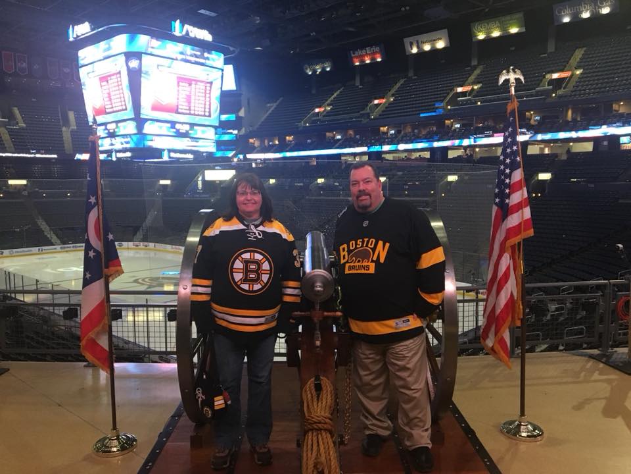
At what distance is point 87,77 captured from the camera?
17.2m

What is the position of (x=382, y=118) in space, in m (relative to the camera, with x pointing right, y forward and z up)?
(3.64, 26.20, 6.37)

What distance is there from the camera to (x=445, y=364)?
9.75 ft

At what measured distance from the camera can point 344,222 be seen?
286cm

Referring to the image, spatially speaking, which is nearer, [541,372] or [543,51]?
[541,372]

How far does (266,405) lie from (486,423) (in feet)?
5.57

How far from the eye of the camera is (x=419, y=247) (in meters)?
2.62

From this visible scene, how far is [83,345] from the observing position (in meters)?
3.29

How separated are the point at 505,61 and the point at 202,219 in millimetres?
25366

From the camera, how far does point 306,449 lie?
218 centimetres

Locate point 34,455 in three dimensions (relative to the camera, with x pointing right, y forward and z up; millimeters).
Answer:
(-1785, 3082, -1384)

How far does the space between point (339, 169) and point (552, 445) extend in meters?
4.73

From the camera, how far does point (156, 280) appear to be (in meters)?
9.52

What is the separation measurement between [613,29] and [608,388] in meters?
23.6

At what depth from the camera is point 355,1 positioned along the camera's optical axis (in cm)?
1908

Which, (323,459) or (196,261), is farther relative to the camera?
(196,261)

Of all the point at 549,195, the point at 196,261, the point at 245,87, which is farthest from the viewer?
the point at 245,87

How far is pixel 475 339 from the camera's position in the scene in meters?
5.41

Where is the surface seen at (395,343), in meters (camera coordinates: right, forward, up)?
(0.45, 2.71, -0.59)

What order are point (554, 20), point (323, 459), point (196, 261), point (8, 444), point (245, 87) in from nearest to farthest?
1. point (323, 459)
2. point (196, 261)
3. point (8, 444)
4. point (554, 20)
5. point (245, 87)

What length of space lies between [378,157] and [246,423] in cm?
2584

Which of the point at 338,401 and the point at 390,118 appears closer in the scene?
the point at 338,401

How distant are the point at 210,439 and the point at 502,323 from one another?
2.11 m
